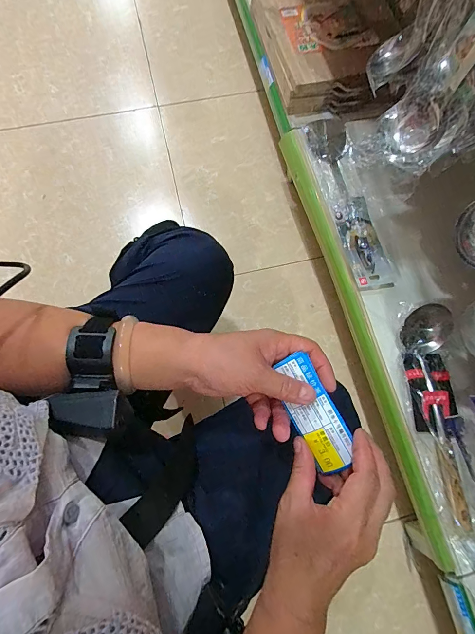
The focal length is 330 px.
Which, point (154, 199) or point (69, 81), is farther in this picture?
point (69, 81)

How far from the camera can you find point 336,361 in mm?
776

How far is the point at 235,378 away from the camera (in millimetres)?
265

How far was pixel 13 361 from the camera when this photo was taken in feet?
0.853

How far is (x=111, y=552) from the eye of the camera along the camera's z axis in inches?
7.92

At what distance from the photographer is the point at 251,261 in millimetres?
848

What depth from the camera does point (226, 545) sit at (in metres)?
0.316

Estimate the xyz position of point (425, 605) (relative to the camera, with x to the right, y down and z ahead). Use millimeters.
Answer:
(359, 550, 637)

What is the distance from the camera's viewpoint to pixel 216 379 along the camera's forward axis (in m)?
0.267

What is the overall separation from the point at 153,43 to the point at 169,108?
268 millimetres

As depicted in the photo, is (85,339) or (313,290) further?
(313,290)

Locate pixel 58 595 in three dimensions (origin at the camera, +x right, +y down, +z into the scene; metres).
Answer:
(-0.087, 0.136, 0.163)

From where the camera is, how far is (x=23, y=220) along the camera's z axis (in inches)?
34.26

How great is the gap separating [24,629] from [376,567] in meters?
0.725

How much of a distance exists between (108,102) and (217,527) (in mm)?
1140

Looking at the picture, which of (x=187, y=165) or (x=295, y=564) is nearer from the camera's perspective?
(x=295, y=564)

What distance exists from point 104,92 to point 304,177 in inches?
28.32

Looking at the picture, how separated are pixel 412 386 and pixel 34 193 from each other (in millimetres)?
1005

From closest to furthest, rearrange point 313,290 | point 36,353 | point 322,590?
point 322,590, point 36,353, point 313,290

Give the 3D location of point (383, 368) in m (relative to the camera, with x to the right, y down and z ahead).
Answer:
(0.270, 0.096, 0.615)

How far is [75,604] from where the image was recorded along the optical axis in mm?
168

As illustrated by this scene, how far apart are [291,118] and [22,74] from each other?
85.6cm

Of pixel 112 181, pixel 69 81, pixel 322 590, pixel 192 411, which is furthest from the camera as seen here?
pixel 69 81
